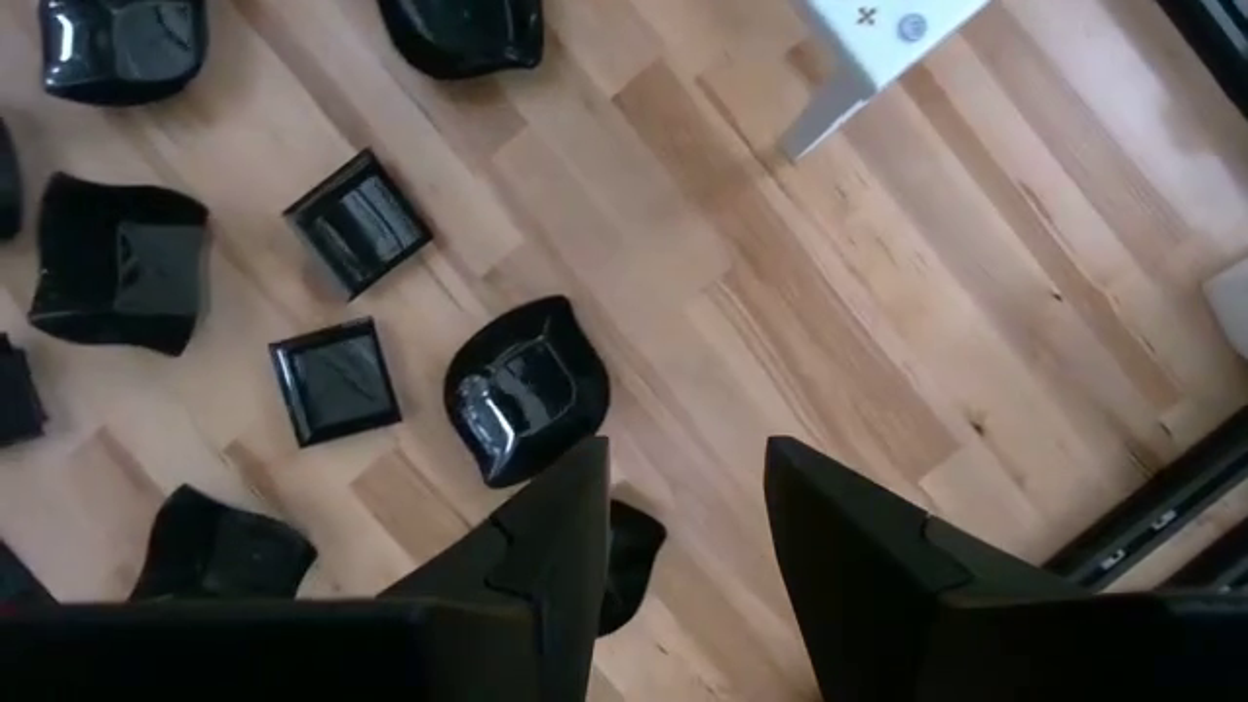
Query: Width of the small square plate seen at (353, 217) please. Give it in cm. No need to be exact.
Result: Around 6 cm across.
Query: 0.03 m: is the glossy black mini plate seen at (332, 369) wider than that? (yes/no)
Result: Yes
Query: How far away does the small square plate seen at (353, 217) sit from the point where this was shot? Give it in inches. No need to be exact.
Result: That's 14 in.
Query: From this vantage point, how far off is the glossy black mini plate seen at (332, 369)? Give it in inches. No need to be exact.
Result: 14 in.
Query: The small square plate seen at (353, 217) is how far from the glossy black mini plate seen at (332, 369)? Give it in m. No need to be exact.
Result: I'd say 0.09 m.
